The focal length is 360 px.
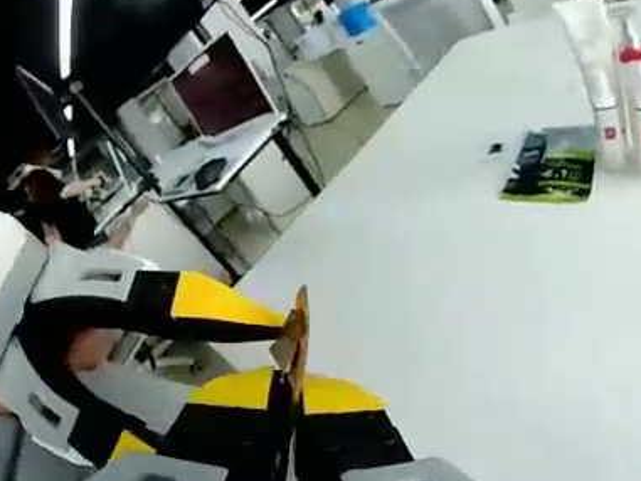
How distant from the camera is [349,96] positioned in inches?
147.66

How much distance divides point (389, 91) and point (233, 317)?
311.1cm

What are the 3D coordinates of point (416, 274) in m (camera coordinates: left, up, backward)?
(-0.106, -0.039, -0.382)

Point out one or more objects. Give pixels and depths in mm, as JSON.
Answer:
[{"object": "white table", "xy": [525, 342], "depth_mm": 249}, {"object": "green leaflet", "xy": [552, 169], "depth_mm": 360}]

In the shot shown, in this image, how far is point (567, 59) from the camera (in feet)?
1.683

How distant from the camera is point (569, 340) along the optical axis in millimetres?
223

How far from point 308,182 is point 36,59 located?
3.587 metres

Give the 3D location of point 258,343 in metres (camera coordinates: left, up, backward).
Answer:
(0.076, -0.133, -0.436)

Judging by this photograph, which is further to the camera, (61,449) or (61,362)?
(61,362)

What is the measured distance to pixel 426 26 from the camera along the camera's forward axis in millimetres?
1080

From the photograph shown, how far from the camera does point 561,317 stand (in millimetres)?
242

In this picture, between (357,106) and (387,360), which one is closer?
(387,360)

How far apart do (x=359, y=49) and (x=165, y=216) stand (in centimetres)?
212.2

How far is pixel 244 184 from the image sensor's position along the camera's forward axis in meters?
2.036

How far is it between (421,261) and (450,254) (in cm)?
3.5

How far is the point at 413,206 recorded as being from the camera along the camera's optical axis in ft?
1.583

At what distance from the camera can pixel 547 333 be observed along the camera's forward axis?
0.240m

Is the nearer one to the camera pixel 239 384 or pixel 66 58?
pixel 239 384
